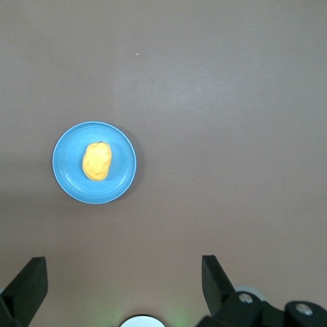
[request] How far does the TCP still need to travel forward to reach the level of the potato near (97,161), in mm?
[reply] Around 438 millimetres.
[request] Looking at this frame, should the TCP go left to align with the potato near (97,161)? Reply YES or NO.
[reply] YES.
